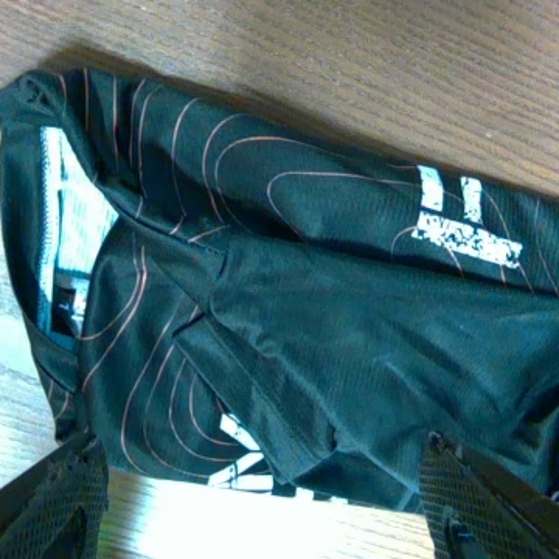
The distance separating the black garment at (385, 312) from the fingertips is 0.130 metres.
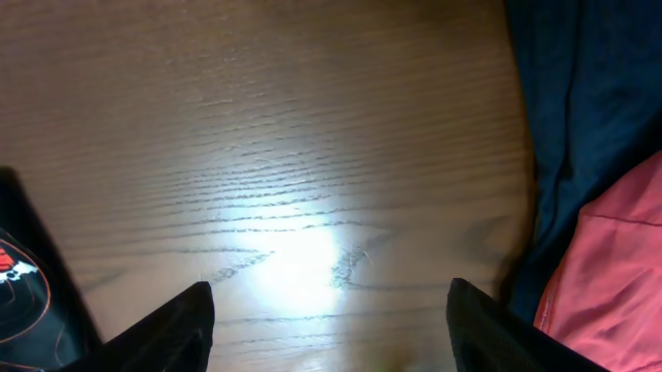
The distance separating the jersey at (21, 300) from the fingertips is 0.253 metres.
